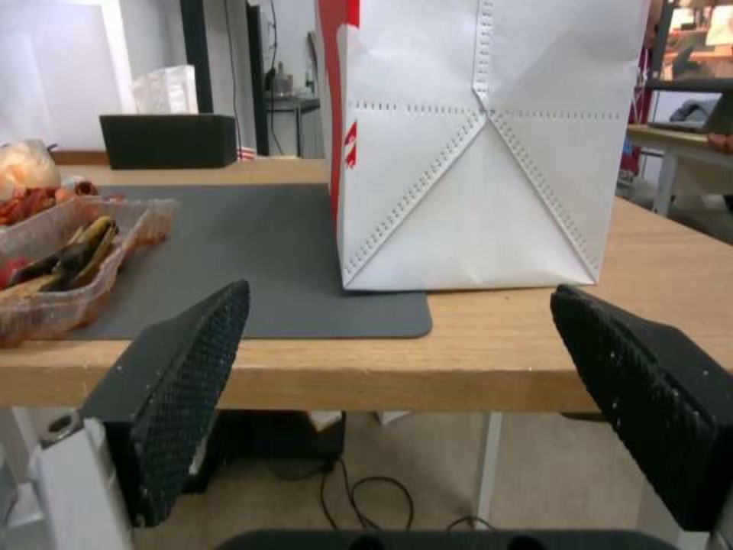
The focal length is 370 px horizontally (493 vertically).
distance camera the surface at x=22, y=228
29 centimeters
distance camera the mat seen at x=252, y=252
33 centimeters
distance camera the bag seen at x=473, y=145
25 centimeters
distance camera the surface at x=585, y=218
27 centimeters
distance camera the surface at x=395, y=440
127 centimeters
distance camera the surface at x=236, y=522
103 centimeters
